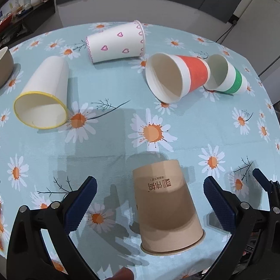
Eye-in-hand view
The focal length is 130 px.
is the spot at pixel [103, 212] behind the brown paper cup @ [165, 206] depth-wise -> yes
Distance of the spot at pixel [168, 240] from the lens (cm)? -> 8.7cm
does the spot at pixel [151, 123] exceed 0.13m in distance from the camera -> yes
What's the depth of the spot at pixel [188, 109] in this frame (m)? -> 0.200m
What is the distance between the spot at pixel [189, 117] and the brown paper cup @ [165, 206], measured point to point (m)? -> 0.145m
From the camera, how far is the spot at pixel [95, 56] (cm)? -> 17.3cm
